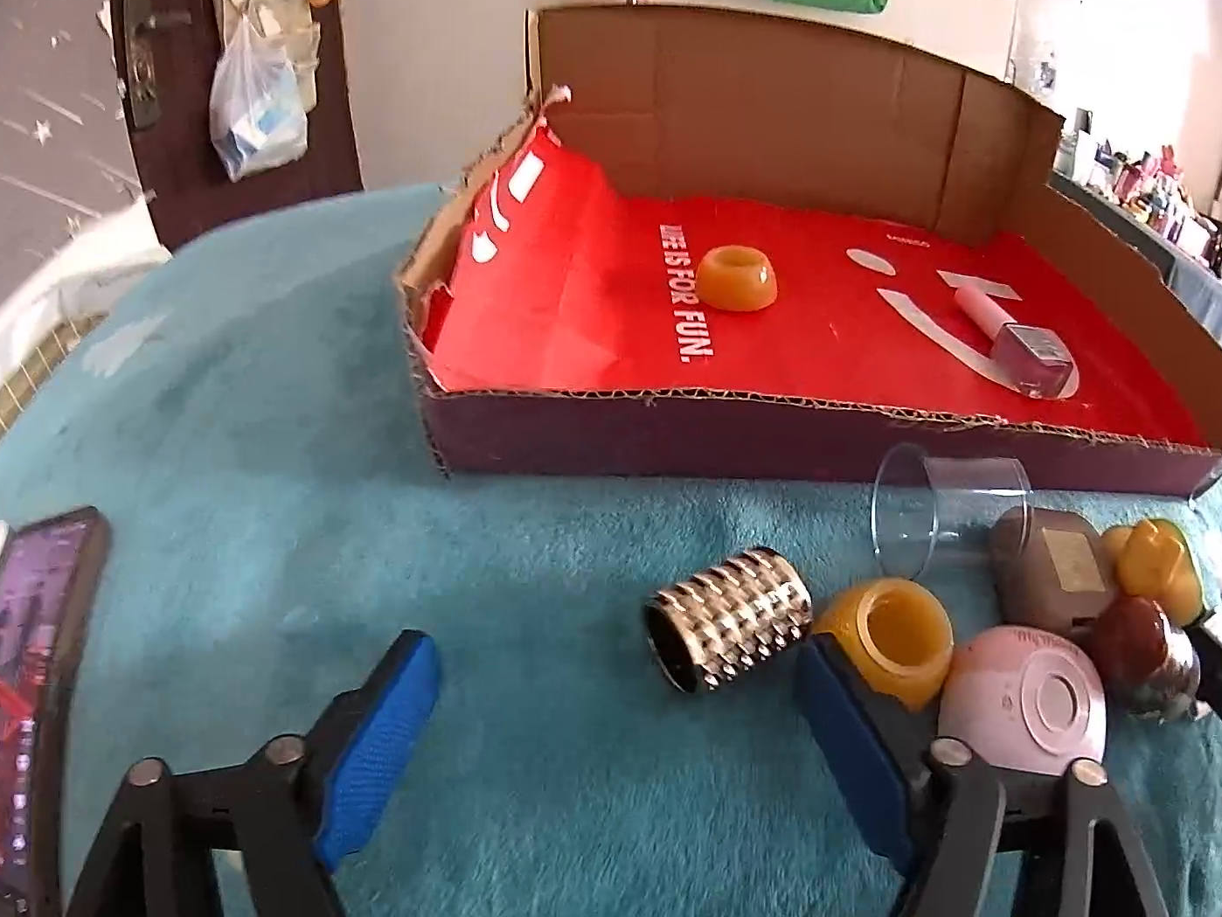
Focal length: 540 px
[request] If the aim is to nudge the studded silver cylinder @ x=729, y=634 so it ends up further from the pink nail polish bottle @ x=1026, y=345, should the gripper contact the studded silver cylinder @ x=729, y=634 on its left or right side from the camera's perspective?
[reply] right
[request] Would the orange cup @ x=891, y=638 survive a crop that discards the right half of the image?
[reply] no
